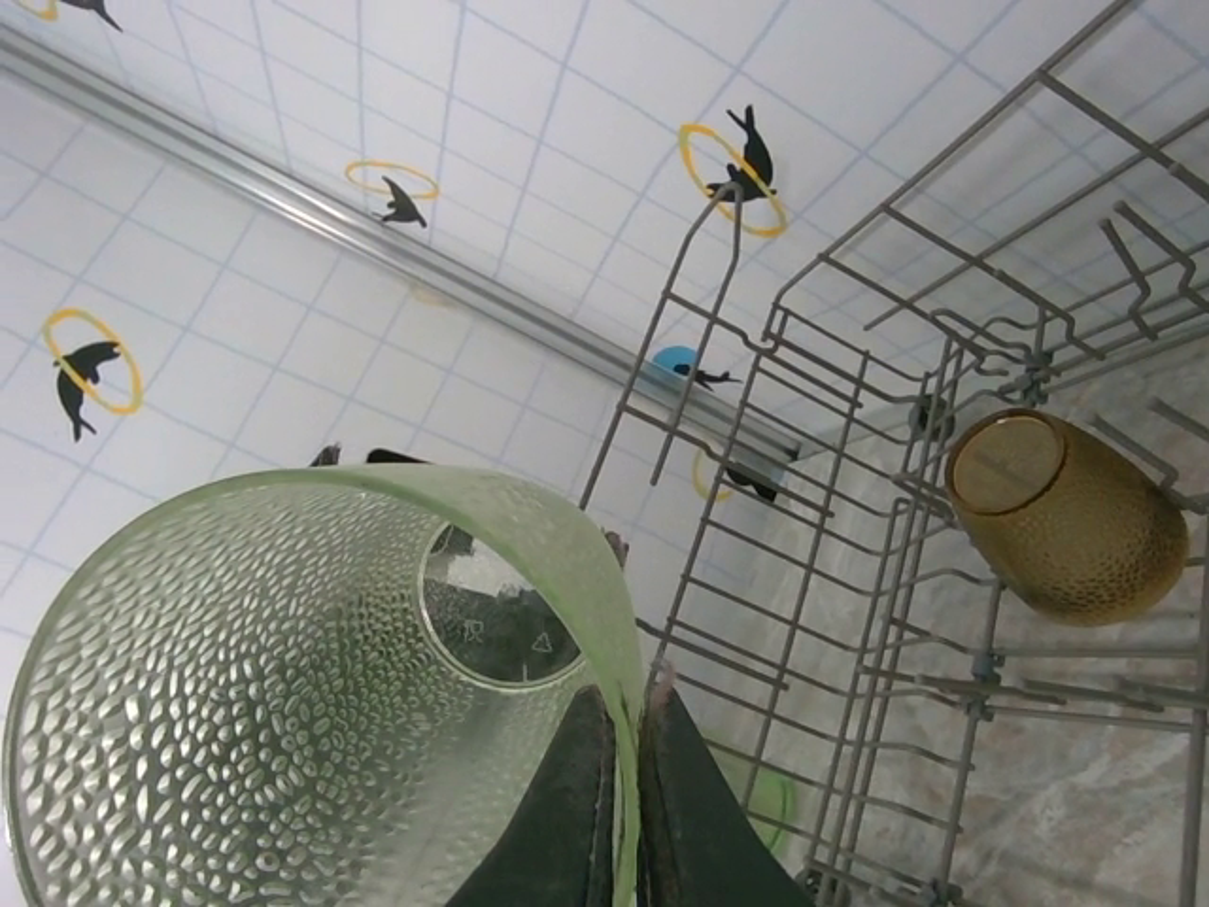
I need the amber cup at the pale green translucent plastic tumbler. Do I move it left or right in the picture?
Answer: left
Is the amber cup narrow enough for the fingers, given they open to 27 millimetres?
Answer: no
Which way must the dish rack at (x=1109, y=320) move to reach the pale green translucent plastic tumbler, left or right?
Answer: left
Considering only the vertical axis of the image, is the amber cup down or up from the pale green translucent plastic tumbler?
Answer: up
